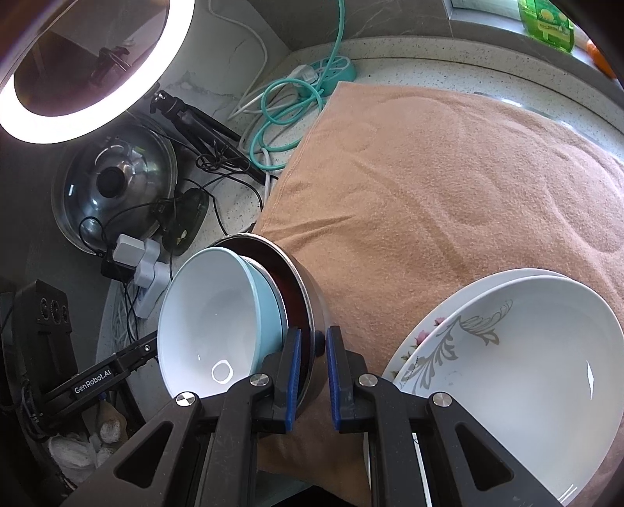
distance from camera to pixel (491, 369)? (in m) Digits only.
0.106
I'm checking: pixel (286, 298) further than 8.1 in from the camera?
no
